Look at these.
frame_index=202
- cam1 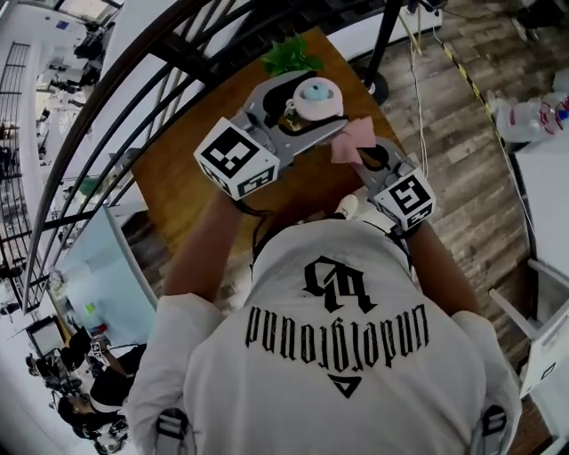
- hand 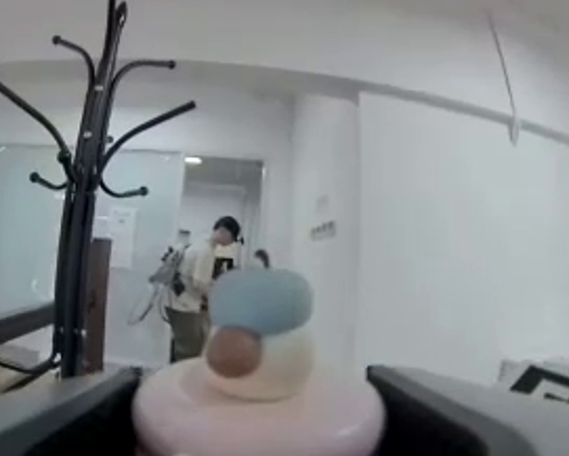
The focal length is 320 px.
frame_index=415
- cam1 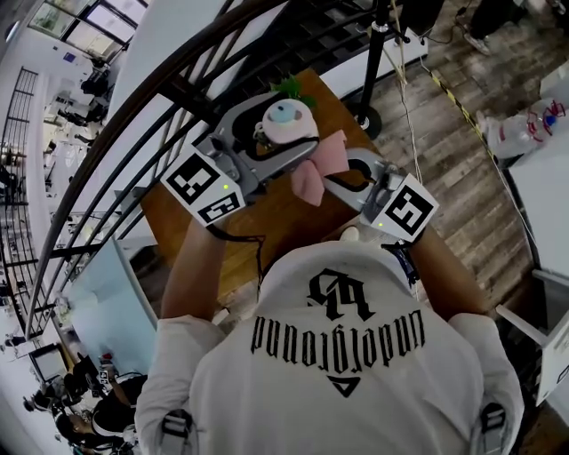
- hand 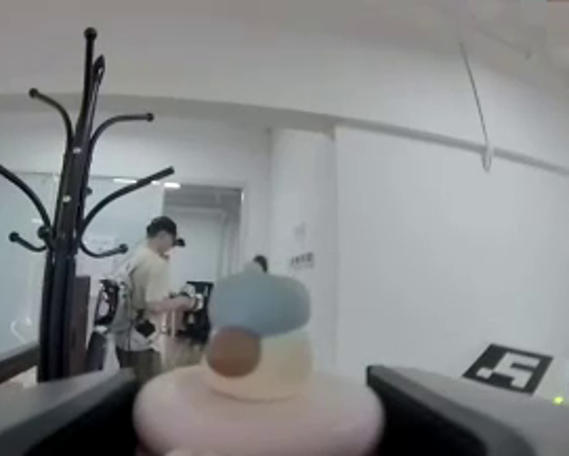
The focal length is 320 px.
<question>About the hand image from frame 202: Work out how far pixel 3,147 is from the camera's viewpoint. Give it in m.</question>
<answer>2.90 meters.</answer>
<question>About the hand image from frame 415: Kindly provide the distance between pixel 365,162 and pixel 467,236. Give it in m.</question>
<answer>0.75 meters.</answer>
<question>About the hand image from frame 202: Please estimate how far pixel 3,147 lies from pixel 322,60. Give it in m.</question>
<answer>3.85 meters.</answer>
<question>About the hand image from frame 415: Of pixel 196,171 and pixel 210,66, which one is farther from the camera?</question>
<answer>Pixel 196,171.</answer>
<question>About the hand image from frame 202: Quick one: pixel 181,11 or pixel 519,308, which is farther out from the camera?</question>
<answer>Pixel 519,308.</answer>
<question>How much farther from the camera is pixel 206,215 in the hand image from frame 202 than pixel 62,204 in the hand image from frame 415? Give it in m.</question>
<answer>3.23 meters.</answer>
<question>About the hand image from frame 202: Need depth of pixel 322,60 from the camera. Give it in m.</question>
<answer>1.52 meters.</answer>
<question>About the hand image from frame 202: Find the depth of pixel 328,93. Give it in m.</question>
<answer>1.67 meters.</answer>
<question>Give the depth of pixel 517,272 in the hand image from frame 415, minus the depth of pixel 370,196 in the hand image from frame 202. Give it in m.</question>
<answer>0.29 meters.</answer>
